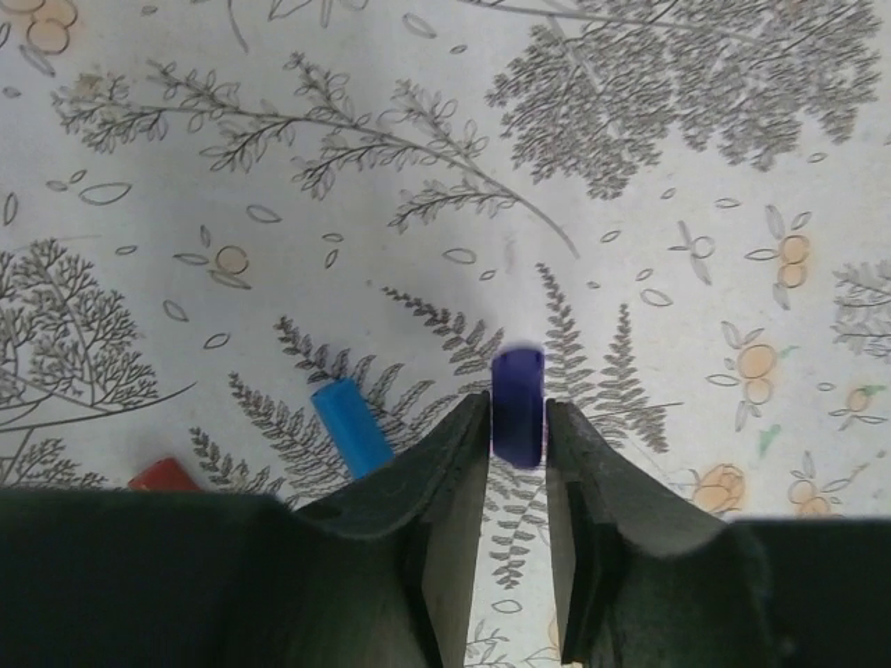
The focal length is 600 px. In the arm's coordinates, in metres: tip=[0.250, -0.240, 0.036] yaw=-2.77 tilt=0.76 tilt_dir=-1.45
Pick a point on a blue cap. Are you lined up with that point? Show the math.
Blue cap: pixel (338, 404)
Going straight down, the gripper lands at: (511, 415)
Gap right in the picture ≈ -0.042 m
Gap up in the picture ≈ 0.000 m
Picture right, in the arm's axes = (cos(yaw), sin(yaw)) = (cos(-2.77), sin(-2.77)) = (-0.932, -0.363)
Picture up, in the arm's axes = (-sin(yaw), cos(yaw)) = (0.363, -0.932)
Move = gap right × picture right + gap up × picture up = -0.042 × (-0.932, -0.363) + 0.000 × (0.363, -0.932) = (0.039, 0.015) m
Goal = tip + move = (0.250, -0.240) + (0.039, 0.015) = (0.289, -0.225) m
Distance to move = √(0.039² + 0.015²) = 0.042 m
Lined up (within 0.02 m)? 0.042 ≥ 0.02, so no
